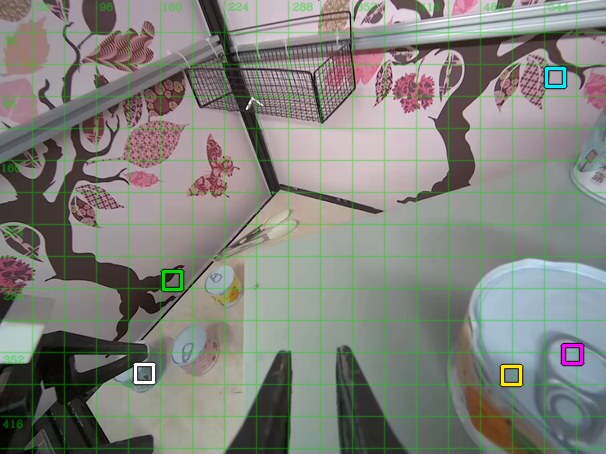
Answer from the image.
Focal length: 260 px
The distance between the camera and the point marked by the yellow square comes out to 9.3 cm.
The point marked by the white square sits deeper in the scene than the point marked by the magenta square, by 44.3 cm.
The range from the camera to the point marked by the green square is 74.5 cm.
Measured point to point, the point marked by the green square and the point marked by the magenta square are 80.8 cm apart.
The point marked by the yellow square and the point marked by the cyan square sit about 52.3 cm from each other.
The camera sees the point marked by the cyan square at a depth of 38.7 cm.
